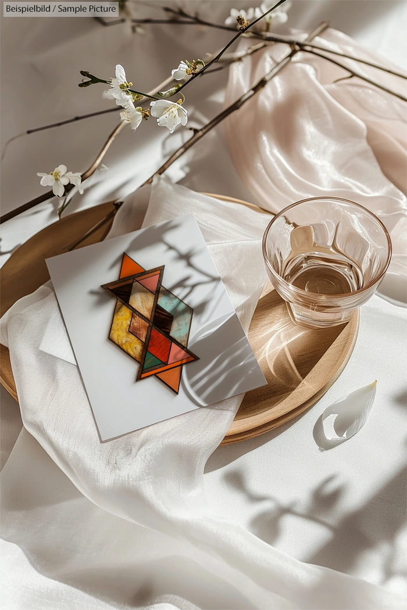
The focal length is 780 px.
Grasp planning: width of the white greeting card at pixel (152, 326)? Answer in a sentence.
That'd be about 11.3cm.
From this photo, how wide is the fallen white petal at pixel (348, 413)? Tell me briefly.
Maybe 2.5cm.
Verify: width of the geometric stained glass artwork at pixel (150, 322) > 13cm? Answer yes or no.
no
